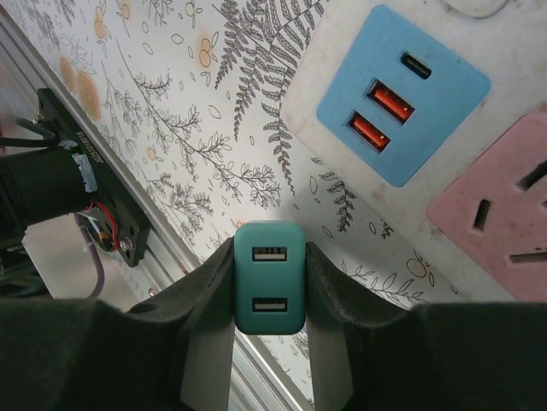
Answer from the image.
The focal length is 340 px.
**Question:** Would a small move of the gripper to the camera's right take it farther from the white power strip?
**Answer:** no

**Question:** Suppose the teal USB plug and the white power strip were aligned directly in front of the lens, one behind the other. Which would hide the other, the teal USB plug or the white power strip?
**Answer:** the white power strip

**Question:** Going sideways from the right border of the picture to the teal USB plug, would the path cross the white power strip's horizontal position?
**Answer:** yes

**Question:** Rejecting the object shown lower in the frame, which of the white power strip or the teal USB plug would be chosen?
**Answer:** the white power strip

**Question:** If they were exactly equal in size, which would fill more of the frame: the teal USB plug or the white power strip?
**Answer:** the white power strip

